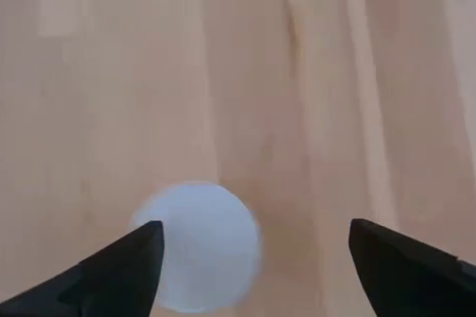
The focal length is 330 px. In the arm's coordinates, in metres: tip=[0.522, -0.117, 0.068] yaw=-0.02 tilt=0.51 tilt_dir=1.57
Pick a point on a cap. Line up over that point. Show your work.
Cap: pixel (197, 245)
Going straight down, the gripper lands at: (262, 236)
Error right in the picture ~ -0.023 m
Error up in the picture ~ -0.003 m
Picture right, in the arm's axes = (cos(yaw), sin(yaw)) = (cos(-0.02), sin(-0.02)) = (1.000, -0.020)
Picture up, in the arm's axes = (-sin(yaw), cos(yaw)) = (0.020, 1.000)
Move = error right * picture right + error up * picture up = -0.023 * (1.000, -0.020) + (-0.003) * (0.020, 1.000) = (-0.023, -0.003) m
Target = tip + move = (0.522, -0.117) + (-0.023, -0.003) = (0.499, -0.120) m
Distance to move = sqrt((-0.023)**2 + (-0.003)**2) = 0.023 m
Lined up before moving (within 0.02 m)? 0.023 >= 0.02, so no
